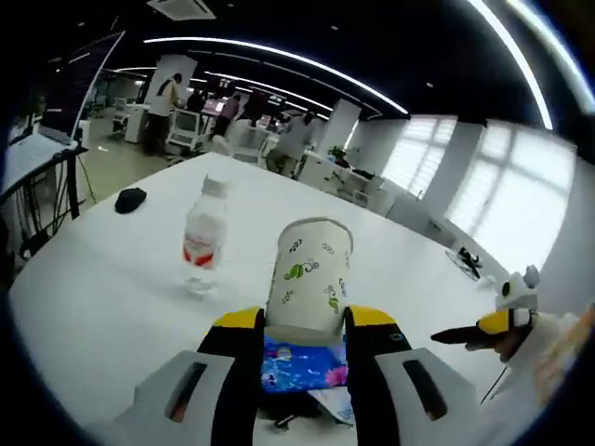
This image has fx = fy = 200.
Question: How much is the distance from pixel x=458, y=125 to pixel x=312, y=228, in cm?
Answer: 389.4 cm

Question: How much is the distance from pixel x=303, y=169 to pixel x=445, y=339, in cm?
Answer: 319.8 cm

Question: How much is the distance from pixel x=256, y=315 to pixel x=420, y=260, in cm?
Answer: 90.6 cm

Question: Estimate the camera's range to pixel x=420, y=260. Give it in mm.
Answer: Estimated at 790 mm.

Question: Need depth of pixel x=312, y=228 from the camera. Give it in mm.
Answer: 132 mm or so.

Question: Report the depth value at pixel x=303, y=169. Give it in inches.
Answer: Approximately 126.3 in.

